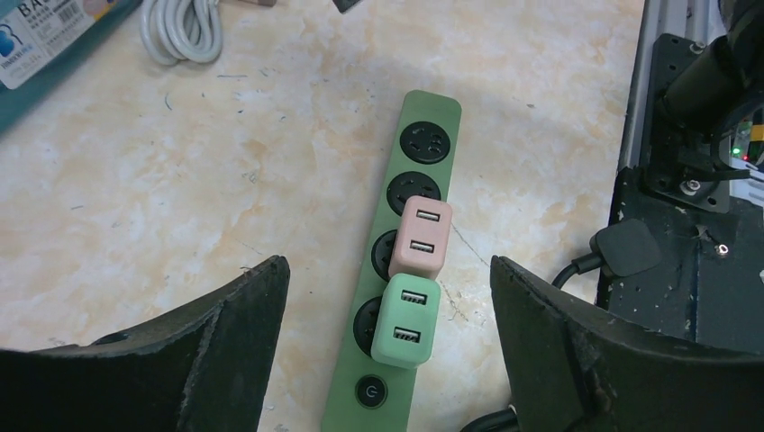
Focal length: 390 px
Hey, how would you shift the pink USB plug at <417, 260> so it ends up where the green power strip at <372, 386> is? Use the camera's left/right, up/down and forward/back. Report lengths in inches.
left by 0.9 in, down by 2.8 in and forward by 0.6 in
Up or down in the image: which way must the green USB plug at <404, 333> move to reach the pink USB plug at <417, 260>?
up
